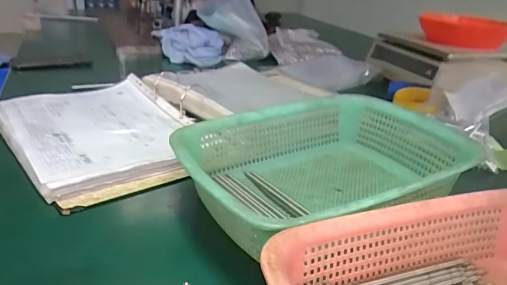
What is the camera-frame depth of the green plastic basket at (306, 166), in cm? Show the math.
Edge pixels: (214, 218), (464, 132)
True size across the view ≈ 29.4 cm
Size in the image = √((464 − 214)² + (218 − 132)²) = 264 px
Focal length ≈ 410 px
Depth = focal length × true size ÷ size in the image = 410 × 29.4 ÷ 264 = 45.7 cm
